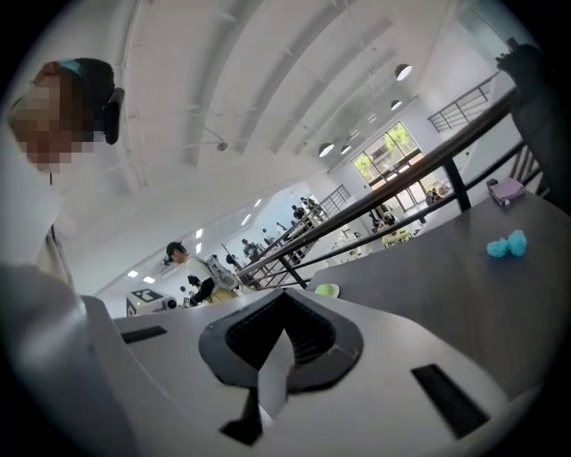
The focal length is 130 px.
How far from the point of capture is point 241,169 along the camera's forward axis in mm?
3585

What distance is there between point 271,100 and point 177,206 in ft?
10.662

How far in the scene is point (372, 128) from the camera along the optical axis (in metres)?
4.597

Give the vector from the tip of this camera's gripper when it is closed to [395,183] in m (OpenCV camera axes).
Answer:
(0.546, -0.249, 0.430)

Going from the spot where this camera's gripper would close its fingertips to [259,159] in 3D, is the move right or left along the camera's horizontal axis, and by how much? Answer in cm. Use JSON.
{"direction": "left", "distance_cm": 85.0}

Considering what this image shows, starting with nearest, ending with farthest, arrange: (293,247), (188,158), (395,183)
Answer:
(395,183) → (293,247) → (188,158)

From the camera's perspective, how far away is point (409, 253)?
0.456 m

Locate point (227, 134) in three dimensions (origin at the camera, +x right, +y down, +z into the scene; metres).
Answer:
(-1.414, -2.157, 2.760)

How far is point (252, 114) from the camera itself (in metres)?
2.744

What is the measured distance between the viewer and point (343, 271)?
28.60 inches

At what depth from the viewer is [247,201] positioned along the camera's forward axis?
332.0cm

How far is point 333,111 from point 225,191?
14.936ft

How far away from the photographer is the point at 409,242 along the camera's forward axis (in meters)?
0.497

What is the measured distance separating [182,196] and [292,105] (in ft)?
12.231

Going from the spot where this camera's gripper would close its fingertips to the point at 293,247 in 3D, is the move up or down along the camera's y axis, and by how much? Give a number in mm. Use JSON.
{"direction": "down", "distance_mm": 156}

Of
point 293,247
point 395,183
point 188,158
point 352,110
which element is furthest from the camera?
point 352,110

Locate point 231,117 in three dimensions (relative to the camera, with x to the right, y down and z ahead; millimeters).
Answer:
(-1206, -2371, 2429)

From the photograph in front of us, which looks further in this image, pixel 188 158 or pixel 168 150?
pixel 188 158

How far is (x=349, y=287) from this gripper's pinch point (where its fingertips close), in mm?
622

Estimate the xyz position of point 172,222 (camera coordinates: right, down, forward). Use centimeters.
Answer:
(-213.9, -1.4, 211.5)

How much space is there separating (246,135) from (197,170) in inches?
62.08

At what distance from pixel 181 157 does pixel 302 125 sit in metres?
3.709

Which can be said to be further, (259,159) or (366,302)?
(259,159)

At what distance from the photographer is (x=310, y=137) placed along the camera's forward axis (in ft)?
15.415

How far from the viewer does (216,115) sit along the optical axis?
2114 millimetres

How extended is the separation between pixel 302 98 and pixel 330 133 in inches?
90.76

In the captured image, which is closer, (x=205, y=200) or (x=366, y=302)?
(x=366, y=302)
